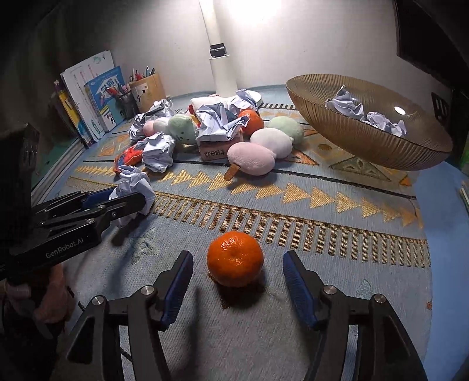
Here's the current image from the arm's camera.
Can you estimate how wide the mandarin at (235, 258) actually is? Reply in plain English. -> The mandarin at (235, 258) is roughly 37 mm across.
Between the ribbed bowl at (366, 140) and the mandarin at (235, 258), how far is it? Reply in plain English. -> The distance of the mandarin at (235, 258) from the ribbed bowl at (366, 140) is about 153 mm.
